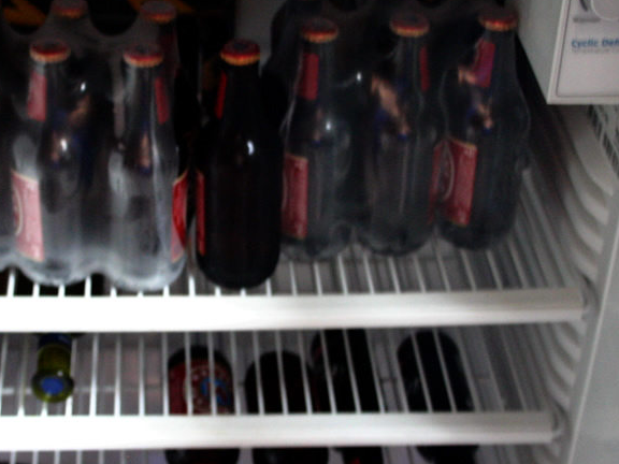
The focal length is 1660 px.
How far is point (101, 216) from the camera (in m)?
1.460
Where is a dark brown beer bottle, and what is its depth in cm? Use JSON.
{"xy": [238, 178], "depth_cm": 142.1}
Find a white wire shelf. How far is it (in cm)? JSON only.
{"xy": [272, 302], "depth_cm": 142.4}
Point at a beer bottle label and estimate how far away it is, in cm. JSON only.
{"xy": [27, 217], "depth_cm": 141.4}
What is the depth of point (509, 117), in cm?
145.9
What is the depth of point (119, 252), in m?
1.461
